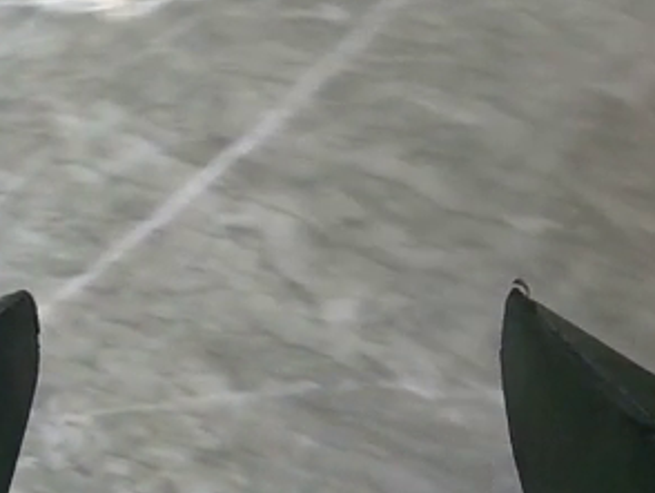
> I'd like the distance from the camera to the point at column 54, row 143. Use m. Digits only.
0.303
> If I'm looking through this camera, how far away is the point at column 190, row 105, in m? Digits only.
0.307
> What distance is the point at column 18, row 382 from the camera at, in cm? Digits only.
13.9
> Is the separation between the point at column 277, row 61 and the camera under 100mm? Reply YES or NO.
NO
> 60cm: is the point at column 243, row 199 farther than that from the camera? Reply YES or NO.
NO
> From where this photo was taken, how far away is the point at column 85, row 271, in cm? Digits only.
31.1
